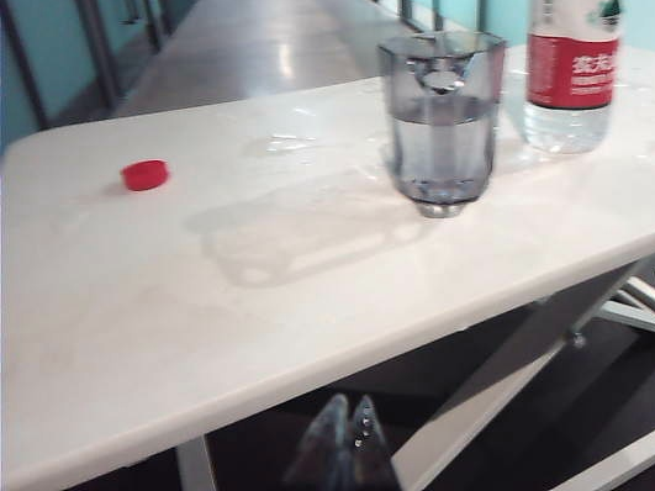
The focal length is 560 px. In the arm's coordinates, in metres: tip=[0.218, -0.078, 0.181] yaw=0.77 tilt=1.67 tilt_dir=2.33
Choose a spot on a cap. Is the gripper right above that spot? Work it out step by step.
Cap: pixel (143, 173)
Going straight down, the gripper lands: below the image
Gap right in the image ≈ -0.200 m
Gap up in the image ≈ 0.327 m
Image right, in the arm's axes = (cos(yaw), sin(yaw)) = (cos(0.77), sin(0.77)) = (0.718, 0.696)
Image up, in the arm's axes = (-sin(yaw), cos(yaw)) = (-0.696, 0.718)
Move = gap right × image right + gap up × image up = -0.200 × (0.718, 0.696) + 0.327 × (-0.696, 0.718) = (-0.371, 0.096) m
New position = tip + move = (0.218, -0.078) + (-0.371, 0.096) = (-0.153, 0.018) m
Length of the move = √((-0.371)² + 0.096²) = 0.383 m
Lined up (within 0.02 m)? 0.383 ≥ 0.02, so no
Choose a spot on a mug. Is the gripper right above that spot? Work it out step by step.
Mug: pixel (439, 121)
Going straight down, the gripper lands: below the image
Gap right in the image ≈ 0.026 m
Gap up in the image ≈ 0.261 m
Image right, in the arm's axes = (cos(yaw), sin(yaw)) = (cos(0.77), sin(0.77)) = (0.718, 0.696)
Image up, in the arm's axes = (-sin(yaw), cos(yaw)) = (-0.696, 0.718)
Move = gap right × image right + gap up × image up = 0.026 × (0.718, 0.696) + 0.261 × (-0.696, 0.718) = (-0.163, 0.205) m
New position = tip + move = (0.218, -0.078) + (-0.163, 0.205) = (0.055, 0.127) m
Length of the move = √((-0.163)² + 0.205²) = 0.262 m
Lined up (within 0.02 m)? 0.262 ≥ 0.02, so no
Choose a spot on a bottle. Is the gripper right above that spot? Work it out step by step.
Bottle: pixel (572, 61)
Going straight down, the gripper lands: below the image
Gap right in the image ≈ 0.128 m
Gap up in the image ≈ 0.344 m
Image right, in the arm's axes = (cos(yaw), sin(yaw)) = (cos(0.77), sin(0.77)) = (0.718, 0.696)
Image up, in the arm's axes = (-sin(yaw), cos(yaw)) = (-0.696, 0.718)
Move = gap right × image right + gap up × image up = 0.128 × (0.718, 0.696) + 0.344 × (-0.696, 0.718) = (-0.148, 0.336) m
New position = tip + move = (0.218, -0.078) + (-0.148, 0.336) = (0.070, 0.258) m
Length of the move = √((-0.148)² + 0.336²) = 0.367 m
Lined up (within 0.02 m)? 0.367 ≥ 0.02, so no
